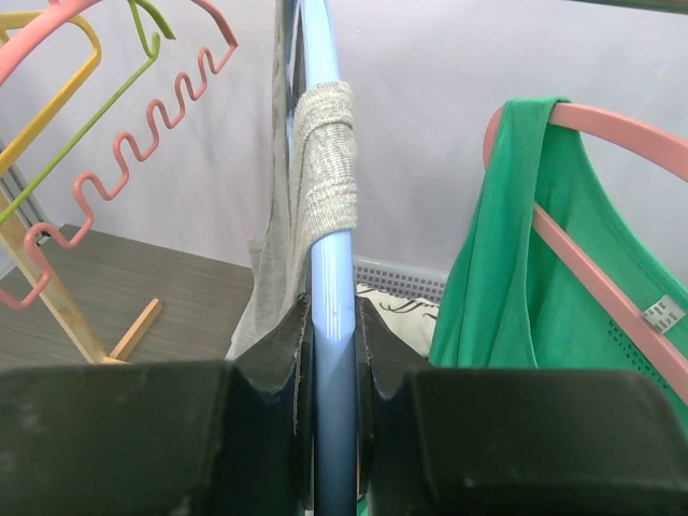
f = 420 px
<question>Which lies at the greater depth: the surface at (40, 19) or the surface at (572, 327)?</question>
<answer>The more distant is the surface at (572, 327).</answer>
<question>depth from camera for the surface at (593, 56)</question>
<answer>About 0.426 metres from the camera.</answer>
<question>At what distance from the camera does the surface at (641, 272) appear?</question>
<answer>Its depth is about 0.250 metres.</answer>
<question>Give an estimate of the distance between the surface at (343, 459) and the surface at (40, 19).</question>
<answer>Approximately 0.273 metres.</answer>
<question>So how far away from us is the surface at (343, 459) in this picture?</question>
<answer>I'd say 0.093 metres.</answer>
<question>What is the distance between the camera and the surface at (622, 302)?</question>
<answer>About 0.256 metres.</answer>
<question>How far is the surface at (563, 168) from the surface at (593, 56)?</question>
<answer>roughly 0.201 metres</answer>
<question>the depth at the surface at (563, 168)?</question>
<answer>About 0.313 metres from the camera.</answer>
